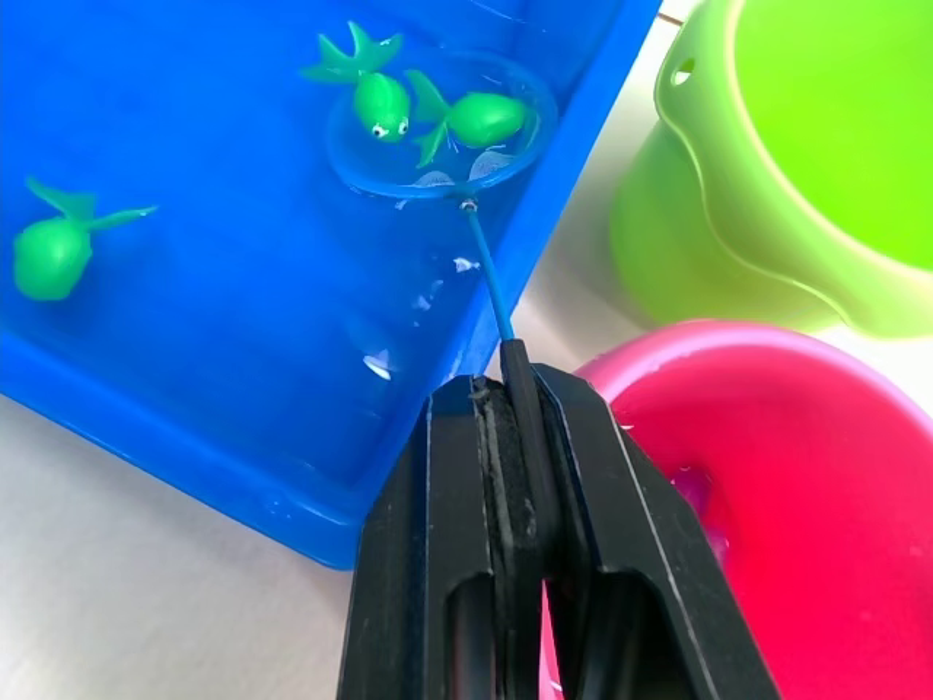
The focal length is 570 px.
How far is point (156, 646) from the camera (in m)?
0.160
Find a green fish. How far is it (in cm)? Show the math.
Pixel: (481, 117)
Edges: (416, 119), (520, 104)
Size in the image = sqrt((520 - 416)^2 + (119 - 104)^2) = 105 px
Actual size ≈ 3.7 cm
Depth = focal length * actual size / size in the image = 570 * 3.7 / 105 = 20.1 cm
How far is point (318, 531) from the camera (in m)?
0.116
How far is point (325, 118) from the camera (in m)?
0.199
